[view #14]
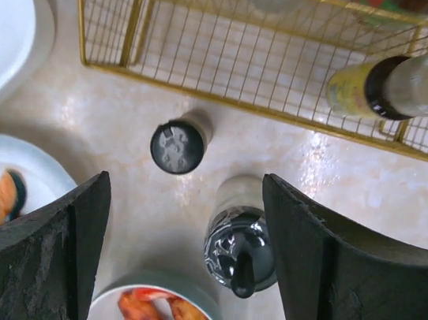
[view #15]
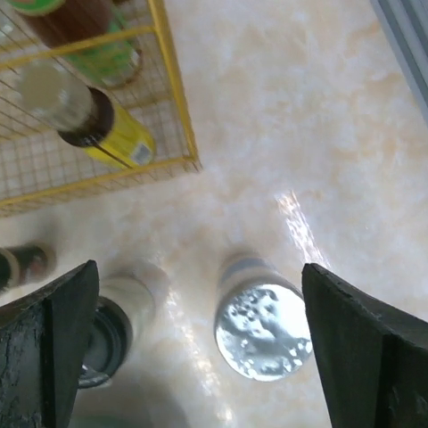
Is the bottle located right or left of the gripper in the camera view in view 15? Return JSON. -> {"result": "left"}
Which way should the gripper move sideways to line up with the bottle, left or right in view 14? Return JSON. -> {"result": "right"}
